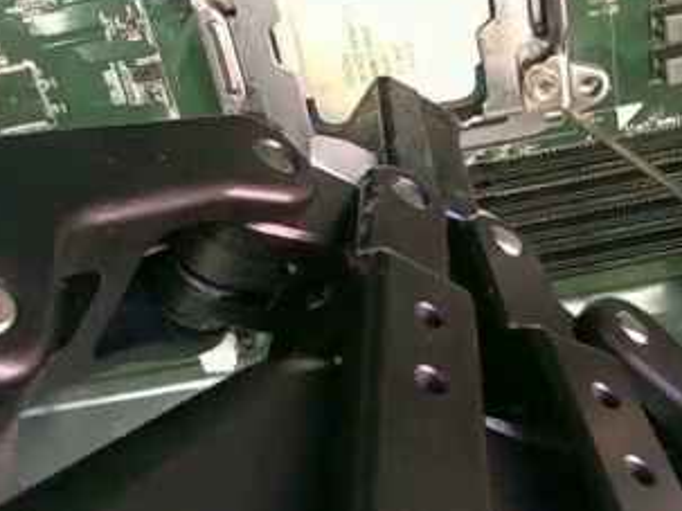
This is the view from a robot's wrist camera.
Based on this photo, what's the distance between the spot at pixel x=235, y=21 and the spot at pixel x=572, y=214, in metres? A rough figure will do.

0.10

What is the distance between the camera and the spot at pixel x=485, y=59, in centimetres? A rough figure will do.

21

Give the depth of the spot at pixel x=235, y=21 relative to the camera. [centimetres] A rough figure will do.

20

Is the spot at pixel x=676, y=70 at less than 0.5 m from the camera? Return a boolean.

True

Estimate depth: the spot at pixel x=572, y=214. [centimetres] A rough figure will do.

24

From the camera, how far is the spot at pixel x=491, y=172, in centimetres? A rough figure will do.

23

